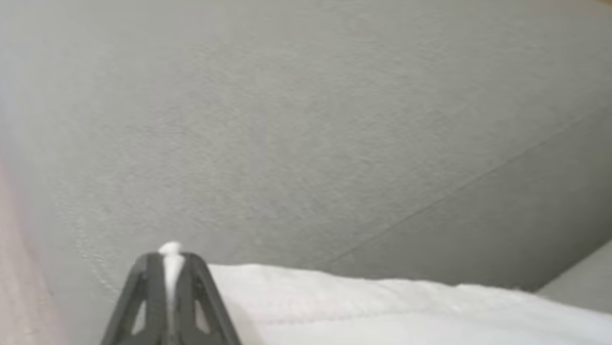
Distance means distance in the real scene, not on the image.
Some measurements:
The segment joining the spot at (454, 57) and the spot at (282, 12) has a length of 0.18 m.
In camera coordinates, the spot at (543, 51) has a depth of 0.48 m.
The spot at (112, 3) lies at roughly 0.65 m from the camera.
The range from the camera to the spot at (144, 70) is 0.48 m.
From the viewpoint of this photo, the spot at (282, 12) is 0.55 m away.
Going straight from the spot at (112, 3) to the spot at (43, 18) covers 0.11 m.
